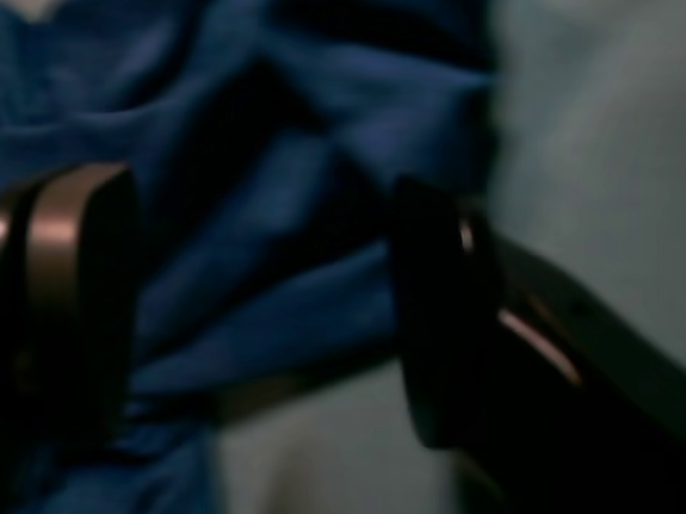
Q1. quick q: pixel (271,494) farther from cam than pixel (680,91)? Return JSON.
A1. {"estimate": true}

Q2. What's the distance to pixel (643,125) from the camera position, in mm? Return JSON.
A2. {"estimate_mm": 114}

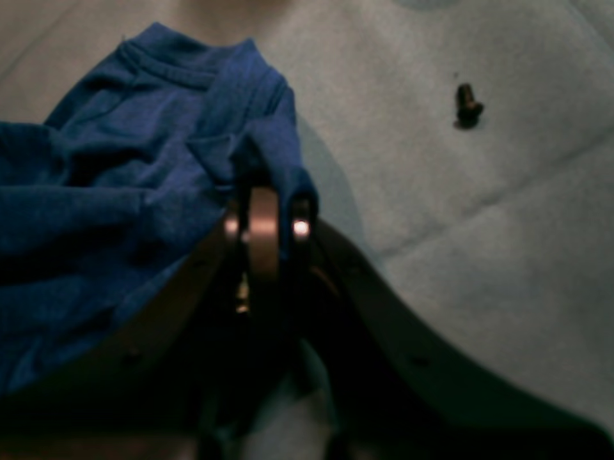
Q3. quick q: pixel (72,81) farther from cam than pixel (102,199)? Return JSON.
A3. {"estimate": true}

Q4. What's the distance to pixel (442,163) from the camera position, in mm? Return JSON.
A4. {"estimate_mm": 133}

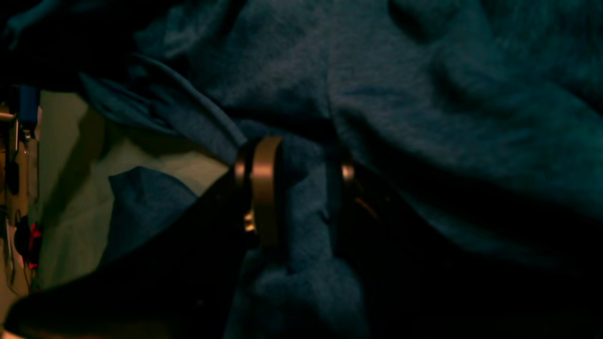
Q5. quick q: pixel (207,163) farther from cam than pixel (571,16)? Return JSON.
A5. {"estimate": true}

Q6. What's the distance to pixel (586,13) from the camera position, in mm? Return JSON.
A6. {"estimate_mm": 75}

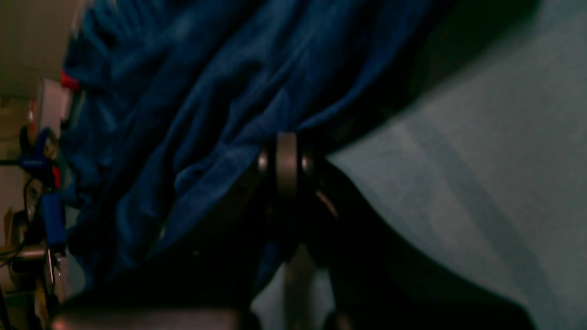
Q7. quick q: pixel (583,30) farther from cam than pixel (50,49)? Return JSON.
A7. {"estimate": false}

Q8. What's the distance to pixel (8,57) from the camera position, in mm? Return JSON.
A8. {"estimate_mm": 513}

